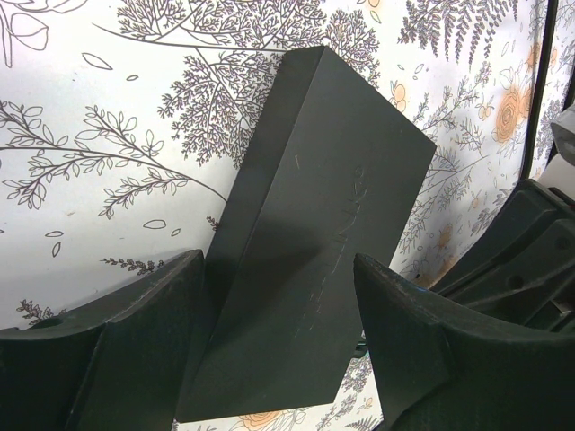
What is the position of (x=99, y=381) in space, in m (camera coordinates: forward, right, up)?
(0.067, -0.035, -0.031)

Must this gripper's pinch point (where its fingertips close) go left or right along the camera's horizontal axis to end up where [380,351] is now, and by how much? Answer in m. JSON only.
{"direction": "right", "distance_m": 0.033}

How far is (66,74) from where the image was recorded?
0.354 ft

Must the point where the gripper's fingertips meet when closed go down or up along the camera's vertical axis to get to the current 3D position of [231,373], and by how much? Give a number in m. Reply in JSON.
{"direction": "down", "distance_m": 0.046}

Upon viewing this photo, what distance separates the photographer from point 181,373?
0.393 feet

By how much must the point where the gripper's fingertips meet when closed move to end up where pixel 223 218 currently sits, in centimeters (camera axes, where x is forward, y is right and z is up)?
(0.1, -2.3, 1.8)

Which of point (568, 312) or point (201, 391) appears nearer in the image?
point (201, 391)

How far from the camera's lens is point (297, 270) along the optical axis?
0.500 feet

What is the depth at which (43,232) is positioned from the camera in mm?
115

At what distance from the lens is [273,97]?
0.146 meters

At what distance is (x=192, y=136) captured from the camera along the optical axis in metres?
0.137

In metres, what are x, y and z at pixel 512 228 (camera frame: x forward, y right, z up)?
(0.214, 0.142, -0.006)

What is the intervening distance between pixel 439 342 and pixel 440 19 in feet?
0.688

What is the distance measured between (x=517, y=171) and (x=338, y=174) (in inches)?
10.83

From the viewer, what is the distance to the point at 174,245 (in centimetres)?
14.5

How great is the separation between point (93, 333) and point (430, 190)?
238 mm

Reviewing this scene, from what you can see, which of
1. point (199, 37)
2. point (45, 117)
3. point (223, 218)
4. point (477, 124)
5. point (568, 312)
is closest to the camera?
point (45, 117)

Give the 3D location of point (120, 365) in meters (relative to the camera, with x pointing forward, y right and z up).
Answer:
(0.076, -0.035, -0.032)

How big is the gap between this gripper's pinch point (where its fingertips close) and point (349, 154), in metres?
0.056

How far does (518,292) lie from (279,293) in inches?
5.93

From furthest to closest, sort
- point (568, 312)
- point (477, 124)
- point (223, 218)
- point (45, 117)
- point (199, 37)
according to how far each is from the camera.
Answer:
point (477, 124) → point (568, 312) → point (223, 218) → point (199, 37) → point (45, 117)

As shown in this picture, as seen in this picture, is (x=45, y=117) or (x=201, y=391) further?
(x=201, y=391)

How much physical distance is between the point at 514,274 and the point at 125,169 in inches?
8.52

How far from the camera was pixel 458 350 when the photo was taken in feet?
0.204

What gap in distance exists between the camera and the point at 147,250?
13.8 centimetres

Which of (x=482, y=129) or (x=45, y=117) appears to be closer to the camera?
(x=45, y=117)

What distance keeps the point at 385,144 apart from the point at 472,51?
13.4 centimetres
